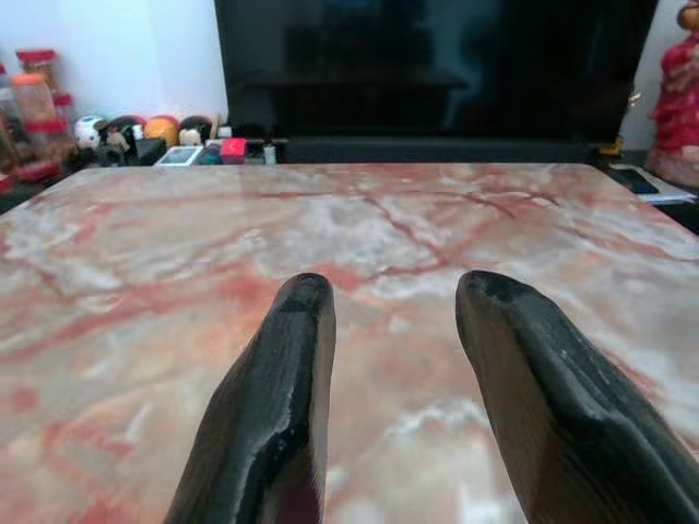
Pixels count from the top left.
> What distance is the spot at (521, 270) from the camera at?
16.8 inches.
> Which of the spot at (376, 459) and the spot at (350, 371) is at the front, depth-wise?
The spot at (376, 459).
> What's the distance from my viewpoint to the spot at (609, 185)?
25.0 inches.
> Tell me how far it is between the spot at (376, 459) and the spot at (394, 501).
1.0 inches.
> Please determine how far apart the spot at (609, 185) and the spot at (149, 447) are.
26.1 inches.
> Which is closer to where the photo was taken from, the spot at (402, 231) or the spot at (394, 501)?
The spot at (394, 501).
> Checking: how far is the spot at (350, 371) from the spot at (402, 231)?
9.0 inches.
